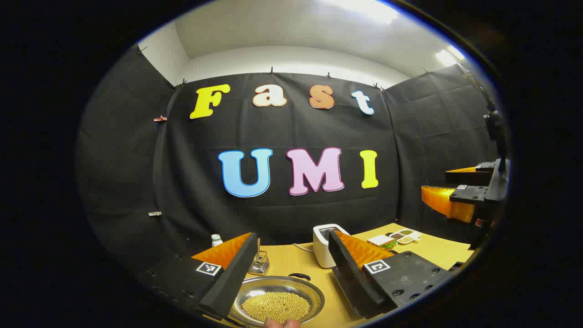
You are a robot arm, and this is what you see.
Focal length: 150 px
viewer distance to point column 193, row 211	733 mm
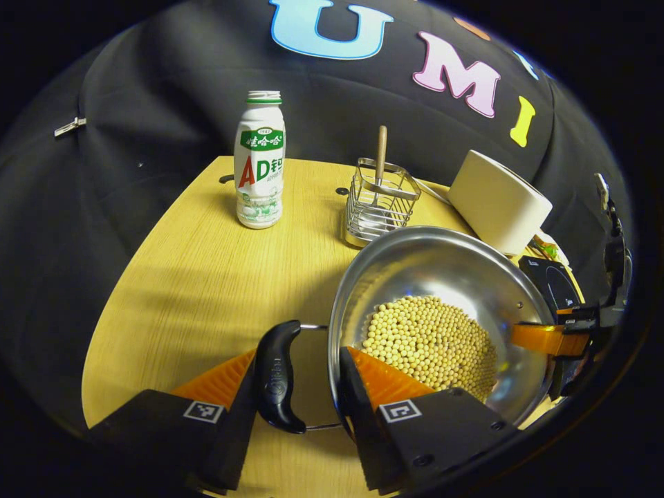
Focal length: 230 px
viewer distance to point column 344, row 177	463 mm
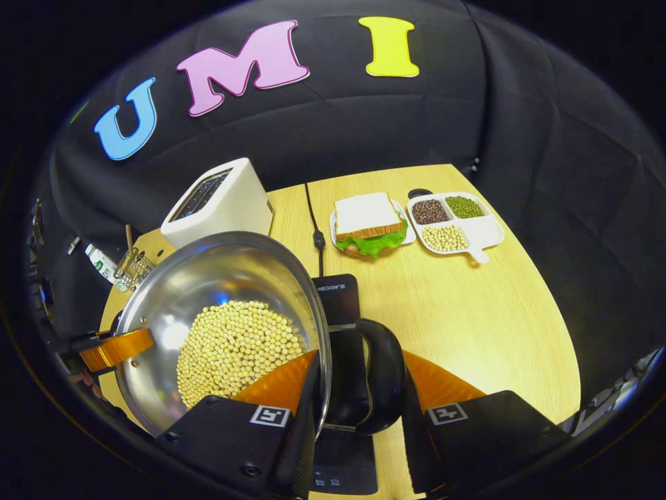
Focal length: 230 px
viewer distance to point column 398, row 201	443 mm
